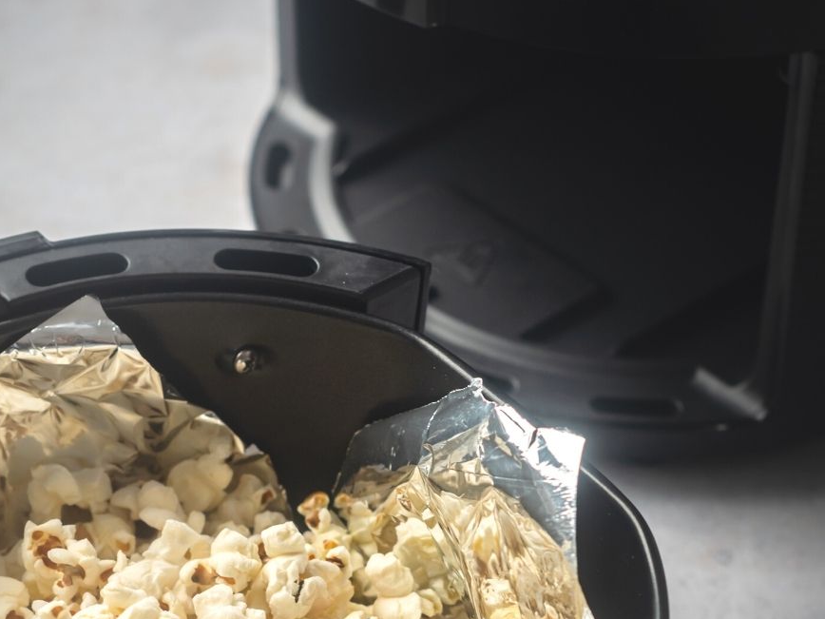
Physically, the ventilation slot on basket at [265, 261] is about 2.8 centimeters in length.
The camera depth at the aluminum foil at [500, 552] is 60.9 centimeters.
A string stretched from the ventilation slot on basket at [265, 261] to the aluminum foil at [500, 552] would measure 10.2 centimeters.
